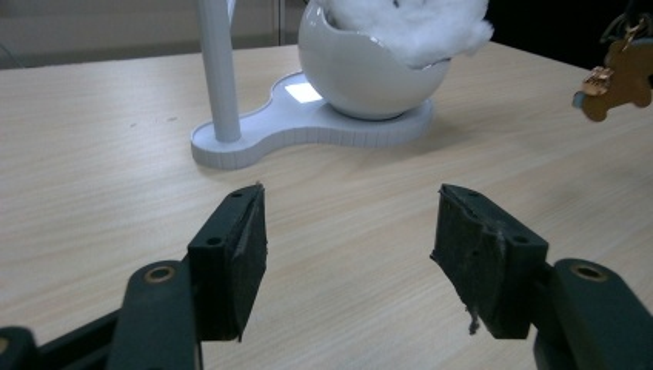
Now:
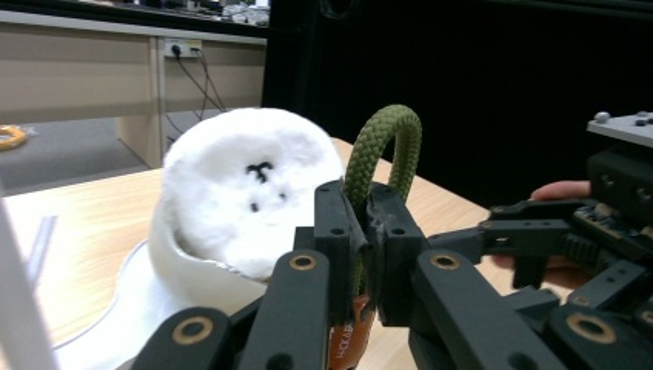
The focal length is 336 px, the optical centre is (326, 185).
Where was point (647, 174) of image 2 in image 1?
out of view
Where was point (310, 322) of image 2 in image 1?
on the gripper
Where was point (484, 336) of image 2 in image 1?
on the gripper
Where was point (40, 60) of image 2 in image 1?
out of view
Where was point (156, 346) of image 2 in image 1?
on the gripper
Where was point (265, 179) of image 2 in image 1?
out of view
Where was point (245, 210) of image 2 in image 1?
[387, 3]
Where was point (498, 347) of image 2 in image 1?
on the gripper
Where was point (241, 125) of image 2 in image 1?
out of view
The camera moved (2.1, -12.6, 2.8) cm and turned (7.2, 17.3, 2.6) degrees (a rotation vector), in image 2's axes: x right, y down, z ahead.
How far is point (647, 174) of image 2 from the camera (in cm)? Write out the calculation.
In image 1: out of view, so can't triangulate
Depth by eye ≈ 16.7 cm
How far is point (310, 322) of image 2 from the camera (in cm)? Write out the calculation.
In image 1: it moves with the camera, so can't triangulate
Depth by eye ≈ 5.5 cm
